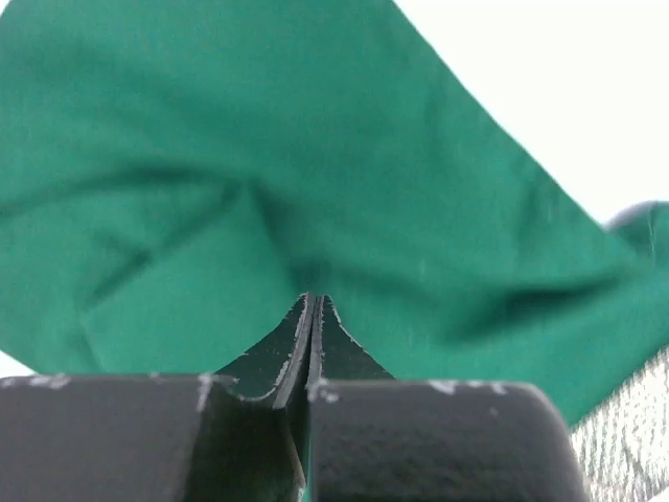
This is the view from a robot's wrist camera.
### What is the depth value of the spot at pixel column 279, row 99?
175 mm from the camera.

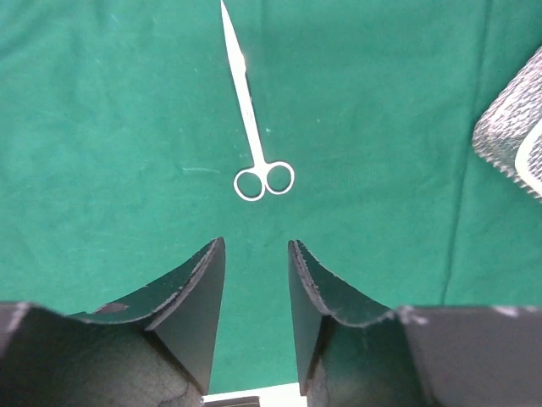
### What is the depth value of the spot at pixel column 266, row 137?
287 mm from the camera.

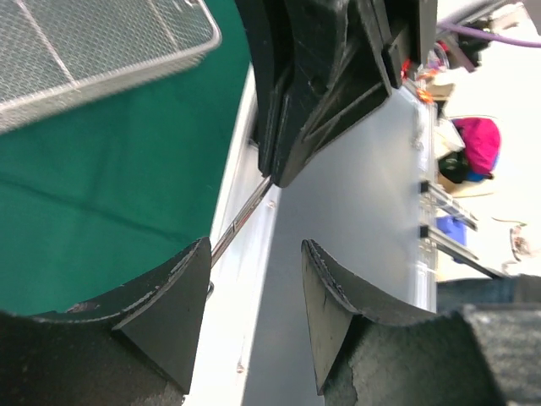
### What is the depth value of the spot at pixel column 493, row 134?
1271 mm from the camera.

